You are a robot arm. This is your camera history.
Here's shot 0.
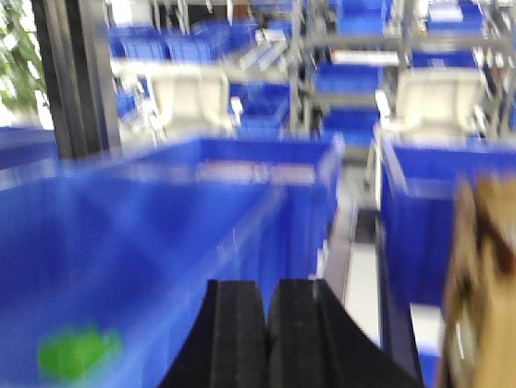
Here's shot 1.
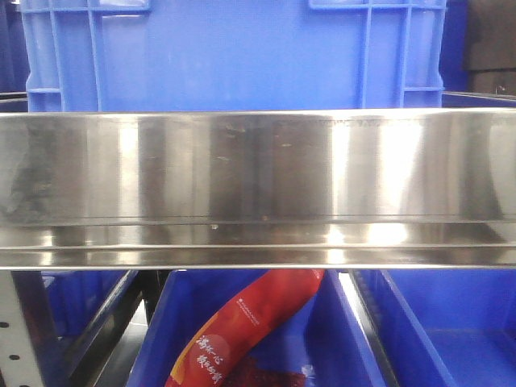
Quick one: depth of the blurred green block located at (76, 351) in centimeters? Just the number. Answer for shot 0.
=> 43.5
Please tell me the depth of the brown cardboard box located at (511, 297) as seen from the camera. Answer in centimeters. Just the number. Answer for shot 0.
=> 23.0
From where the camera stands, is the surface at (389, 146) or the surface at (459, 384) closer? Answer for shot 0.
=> surface at (459, 384)
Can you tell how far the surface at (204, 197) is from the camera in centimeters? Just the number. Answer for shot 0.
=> 57.0
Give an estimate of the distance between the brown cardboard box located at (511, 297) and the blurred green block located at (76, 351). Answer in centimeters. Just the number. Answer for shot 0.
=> 37.2
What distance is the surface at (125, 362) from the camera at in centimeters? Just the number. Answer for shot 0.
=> 20.6
